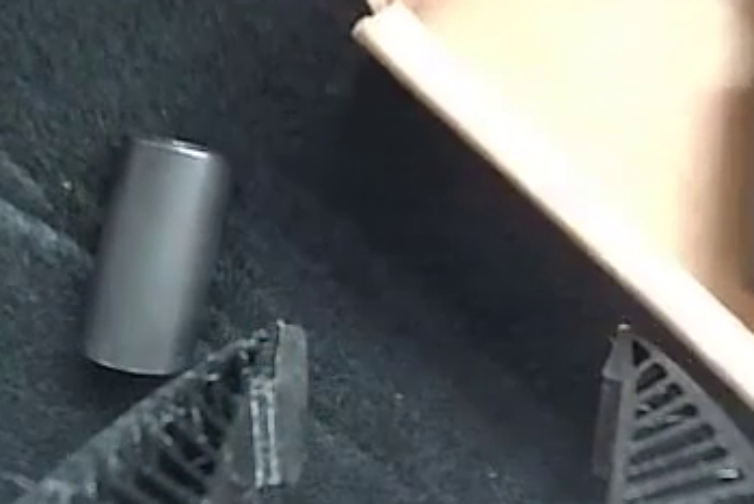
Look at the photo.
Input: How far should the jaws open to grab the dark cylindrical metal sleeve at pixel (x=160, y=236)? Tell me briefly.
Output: 1.8 cm
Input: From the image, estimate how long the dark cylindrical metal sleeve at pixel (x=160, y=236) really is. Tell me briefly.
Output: Roughly 3.5 cm at its longest.
